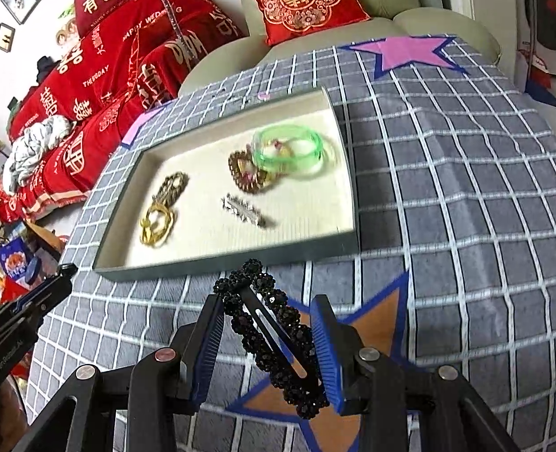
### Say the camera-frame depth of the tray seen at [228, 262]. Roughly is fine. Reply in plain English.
Looks like 221 millimetres.

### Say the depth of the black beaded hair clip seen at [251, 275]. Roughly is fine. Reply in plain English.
Looks like 133 millimetres.

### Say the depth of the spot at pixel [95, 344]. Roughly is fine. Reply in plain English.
Looks like 248 millimetres.

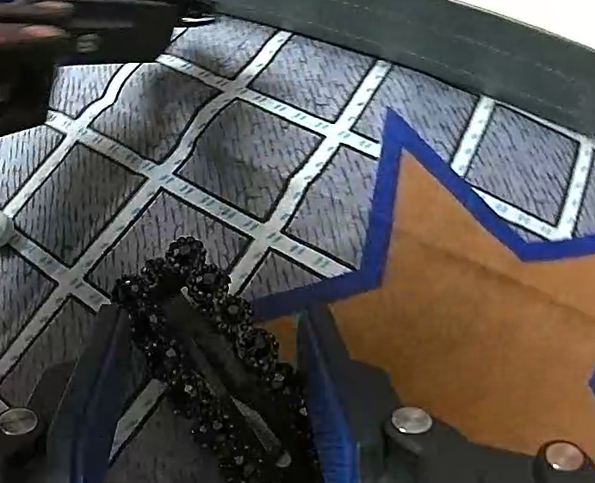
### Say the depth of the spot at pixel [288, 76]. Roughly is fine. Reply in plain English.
Looks like 179 millimetres.

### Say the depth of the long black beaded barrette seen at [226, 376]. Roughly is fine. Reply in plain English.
Looks like 120 millimetres.

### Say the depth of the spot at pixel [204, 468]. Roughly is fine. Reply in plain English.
Looks like 122 millimetres.

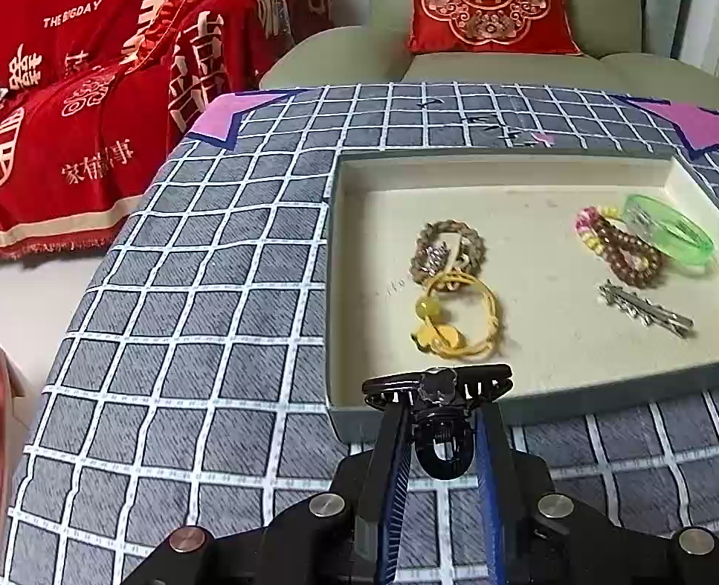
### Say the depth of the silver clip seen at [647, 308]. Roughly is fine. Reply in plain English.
Looks like 238 millimetres.

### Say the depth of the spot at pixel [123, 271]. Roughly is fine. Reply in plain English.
Looks like 316 millimetres.

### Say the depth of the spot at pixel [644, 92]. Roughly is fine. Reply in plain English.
Looks like 726 millimetres.

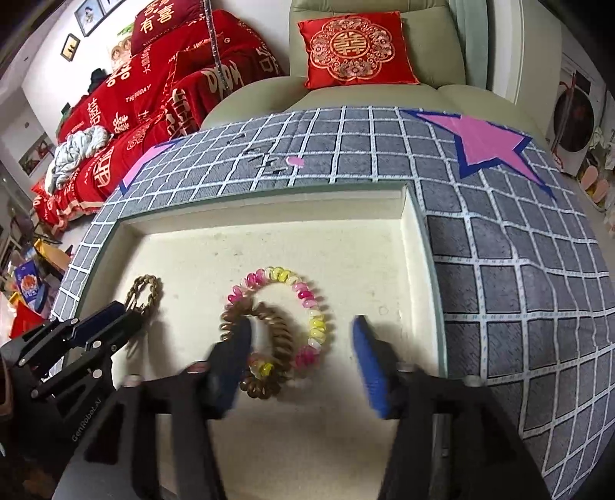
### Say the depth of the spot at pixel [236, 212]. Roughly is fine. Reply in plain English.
Looks like 183 millimetres.

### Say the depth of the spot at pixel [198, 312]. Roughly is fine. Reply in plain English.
Looks like 159 millimetres.

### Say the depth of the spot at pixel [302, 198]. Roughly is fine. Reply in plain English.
Looks like 165 millimetres.

